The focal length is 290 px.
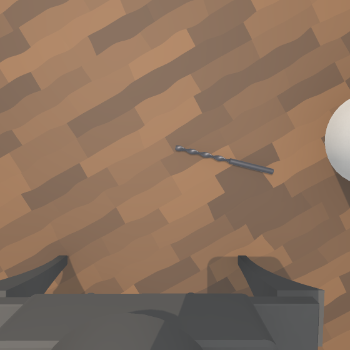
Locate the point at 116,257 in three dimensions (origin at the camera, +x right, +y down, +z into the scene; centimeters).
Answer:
(-3.3, 4.7, 16.3)

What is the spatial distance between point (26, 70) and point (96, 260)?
4.39 inches

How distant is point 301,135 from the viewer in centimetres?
15.9

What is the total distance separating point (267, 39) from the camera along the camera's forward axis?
15.5 centimetres

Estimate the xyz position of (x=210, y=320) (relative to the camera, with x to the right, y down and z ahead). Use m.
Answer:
(0.010, 0.041, 0.080)

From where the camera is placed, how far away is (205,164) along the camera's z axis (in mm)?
160

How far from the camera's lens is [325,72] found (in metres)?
0.16

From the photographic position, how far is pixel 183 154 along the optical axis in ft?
0.52

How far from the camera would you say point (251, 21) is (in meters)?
0.15

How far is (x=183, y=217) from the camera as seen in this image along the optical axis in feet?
0.53

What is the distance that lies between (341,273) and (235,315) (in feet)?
0.38

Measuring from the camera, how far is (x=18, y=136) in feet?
0.52

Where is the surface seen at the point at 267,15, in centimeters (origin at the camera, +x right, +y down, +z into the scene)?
(5.0, -8.6, 15.4)

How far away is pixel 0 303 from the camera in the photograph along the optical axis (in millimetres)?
97
